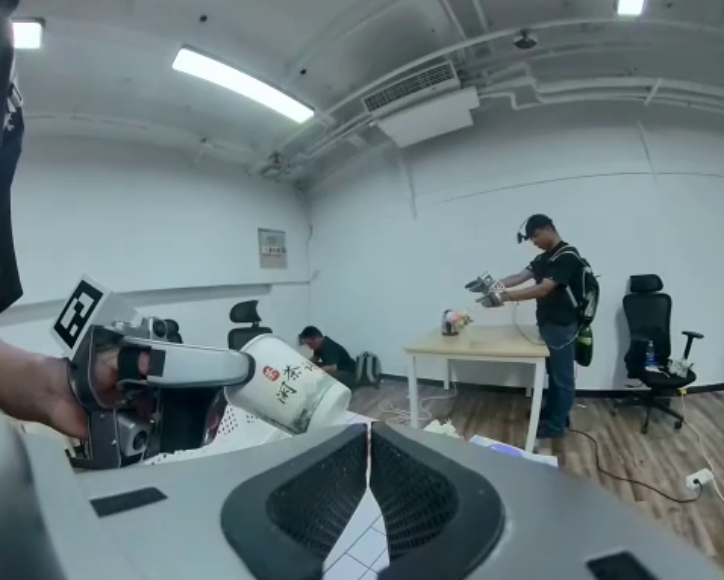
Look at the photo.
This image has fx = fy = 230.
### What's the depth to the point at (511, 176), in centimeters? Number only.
200

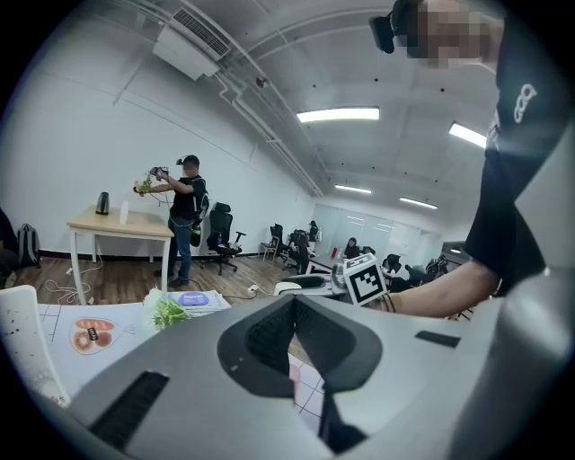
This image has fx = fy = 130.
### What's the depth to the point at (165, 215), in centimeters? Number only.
167

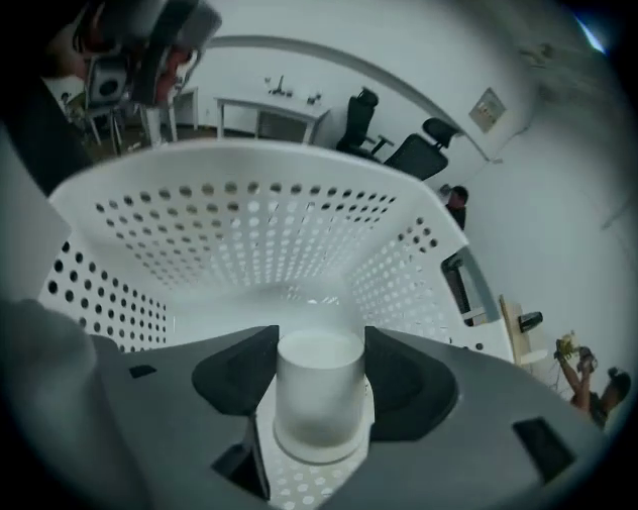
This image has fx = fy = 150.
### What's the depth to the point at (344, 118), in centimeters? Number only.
163

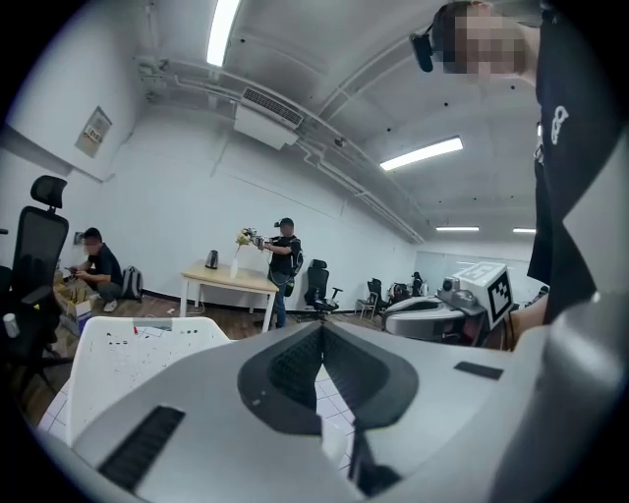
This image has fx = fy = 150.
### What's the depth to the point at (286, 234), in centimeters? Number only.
198

